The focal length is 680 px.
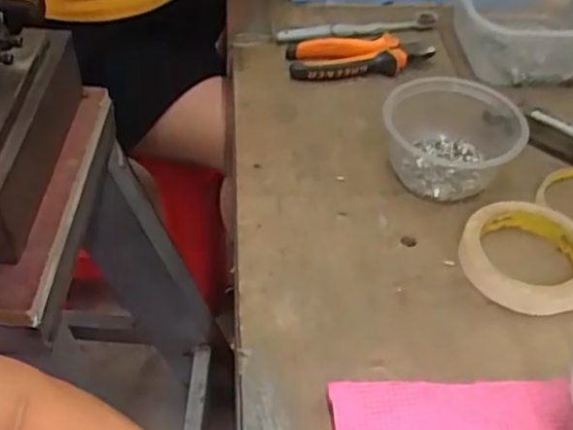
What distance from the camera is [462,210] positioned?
0.58m

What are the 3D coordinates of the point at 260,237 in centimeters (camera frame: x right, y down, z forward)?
(-2.1, 1.8, 54.9)

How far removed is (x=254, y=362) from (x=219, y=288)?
36.22 inches

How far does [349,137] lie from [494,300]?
20.6 centimetres

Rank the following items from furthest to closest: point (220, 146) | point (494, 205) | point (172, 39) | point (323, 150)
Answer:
1. point (172, 39)
2. point (220, 146)
3. point (323, 150)
4. point (494, 205)

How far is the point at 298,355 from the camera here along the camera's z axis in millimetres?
481

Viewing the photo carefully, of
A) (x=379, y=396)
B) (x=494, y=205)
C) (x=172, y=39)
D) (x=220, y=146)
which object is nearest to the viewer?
(x=379, y=396)

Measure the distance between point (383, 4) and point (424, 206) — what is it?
32.5 cm

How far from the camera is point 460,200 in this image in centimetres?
58.4

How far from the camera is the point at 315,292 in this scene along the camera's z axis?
515 mm

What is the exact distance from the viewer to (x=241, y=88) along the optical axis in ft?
2.26

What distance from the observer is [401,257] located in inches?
21.53

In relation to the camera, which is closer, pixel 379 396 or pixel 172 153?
pixel 379 396

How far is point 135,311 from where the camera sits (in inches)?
41.85

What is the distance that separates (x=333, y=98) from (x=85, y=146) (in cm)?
25.2

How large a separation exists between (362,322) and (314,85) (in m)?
0.28

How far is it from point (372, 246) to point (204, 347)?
61.0cm

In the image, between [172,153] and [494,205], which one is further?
[172,153]

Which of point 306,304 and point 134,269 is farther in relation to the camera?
point 134,269

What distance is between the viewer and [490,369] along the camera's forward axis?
48.9 centimetres

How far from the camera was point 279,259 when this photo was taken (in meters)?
0.53

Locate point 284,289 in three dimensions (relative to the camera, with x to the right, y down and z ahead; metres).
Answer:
(-0.002, 0.056, 0.514)

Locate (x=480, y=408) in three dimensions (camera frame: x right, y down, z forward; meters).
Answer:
(0.124, 0.124, 0.447)
